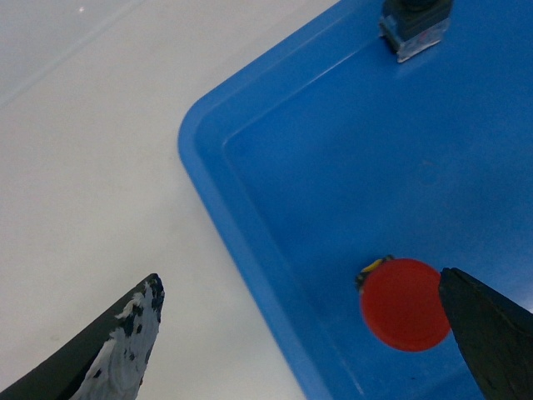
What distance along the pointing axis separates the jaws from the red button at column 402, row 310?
2.5 cm ahead.

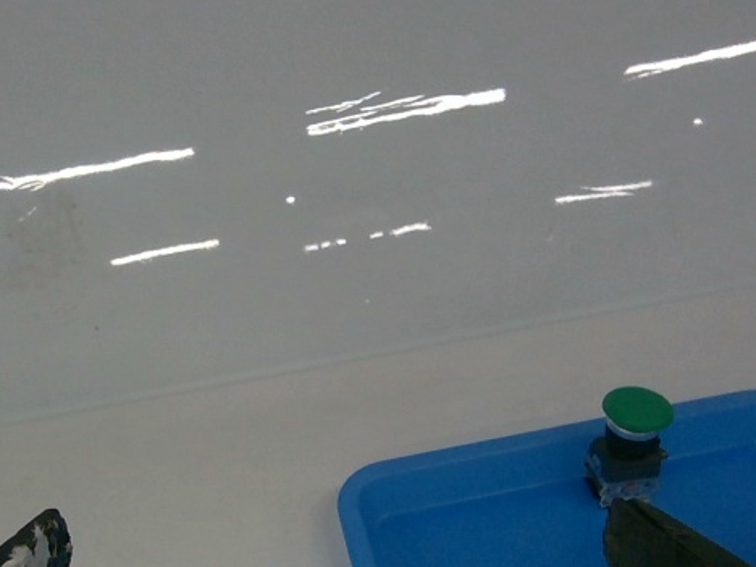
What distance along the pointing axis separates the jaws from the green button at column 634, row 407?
25.1 cm ahead.

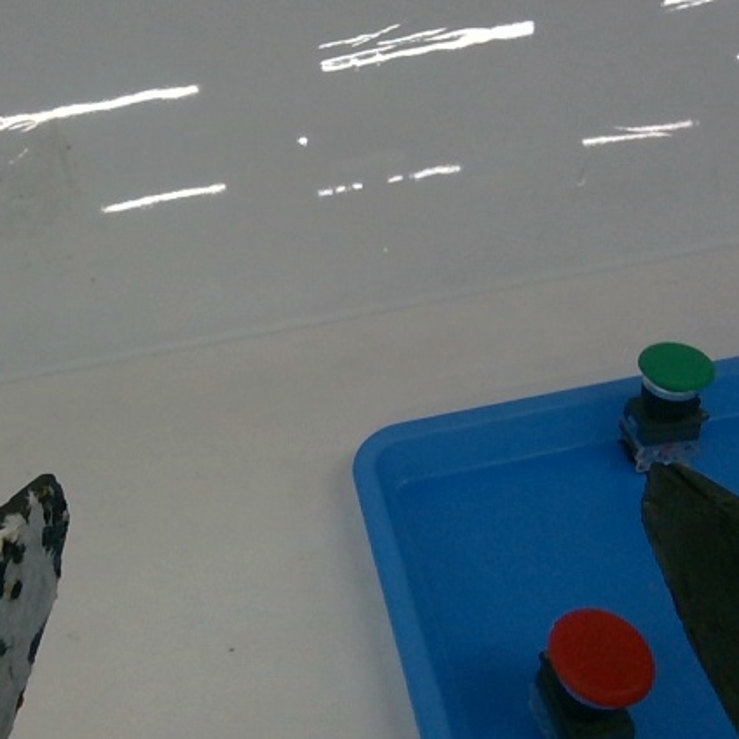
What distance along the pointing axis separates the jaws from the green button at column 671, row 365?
25.2 cm ahead.

